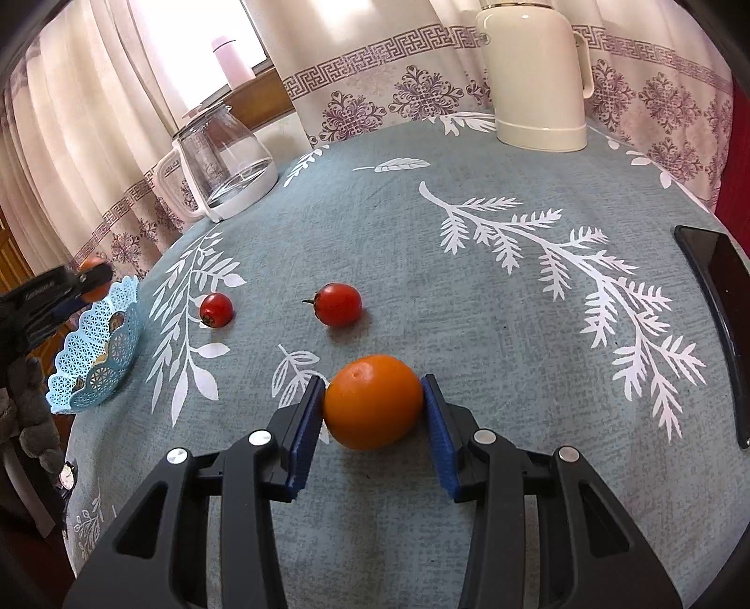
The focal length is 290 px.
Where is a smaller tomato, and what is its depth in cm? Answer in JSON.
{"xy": [217, 311], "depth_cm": 21.2}
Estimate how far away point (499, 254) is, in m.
0.168
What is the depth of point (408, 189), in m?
0.258
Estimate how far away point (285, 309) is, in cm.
20.7
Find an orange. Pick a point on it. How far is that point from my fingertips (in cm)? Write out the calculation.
Where the fingertips would meet: pixel (374, 388), depth ≈ 12.9 cm
Orange: pixel (373, 398), depth ≈ 9.7 cm
Ahead = object depth - fingertip depth = 9.7 - 12.9 = -3.2 cm
Right of the fingertips ≈ -0.1 cm
Down from the fingertips ≈ -0.5 cm
Straight-line distance = √(ahead² + right² + down²) = √((-3.2)² + (-0.1)² + (-0.5)²) = 3.2 cm
